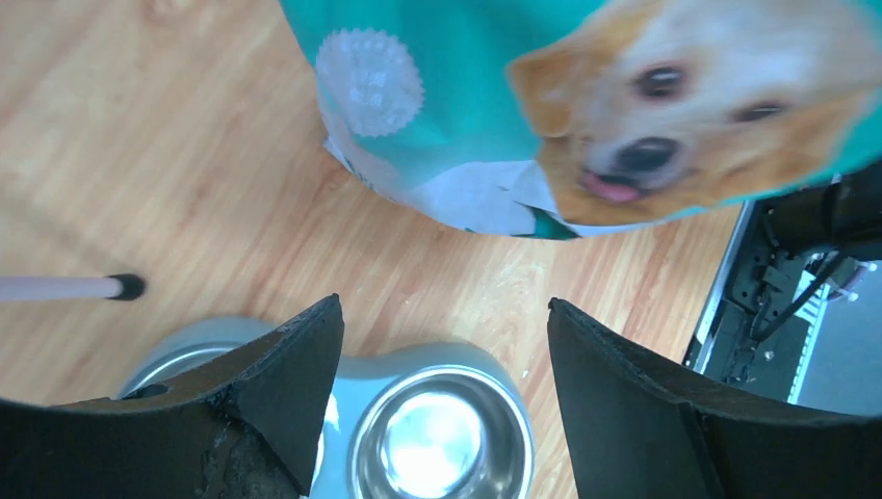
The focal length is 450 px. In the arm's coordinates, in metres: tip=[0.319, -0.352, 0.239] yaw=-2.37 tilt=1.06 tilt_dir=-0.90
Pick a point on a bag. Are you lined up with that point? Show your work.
Bag: pixel (559, 119)
Going straight down, the gripper lands at: (393, 318)
Gap right in the image ≈ 0.036 m
Gap up in the image ≈ 0.063 m
Image right, in the arm's axes = (cos(yaw), sin(yaw)) = (cos(-2.37), sin(-2.37)) = (-0.717, -0.697)
Image up, in the arm's axes = (-sin(yaw), cos(yaw)) = (0.697, -0.717)
Move = gap right × image right + gap up × image up = 0.036 × (-0.717, -0.697) + 0.063 × (0.697, -0.717) = (0.018, -0.070) m
Target = tip + move = (0.319, -0.352) + (0.018, -0.070) = (0.337, -0.422) m
Length of the move = √(0.018² + (-0.070)²) = 0.072 m
Lined up (within 0.02 m)? 0.072 ≥ 0.02, so no
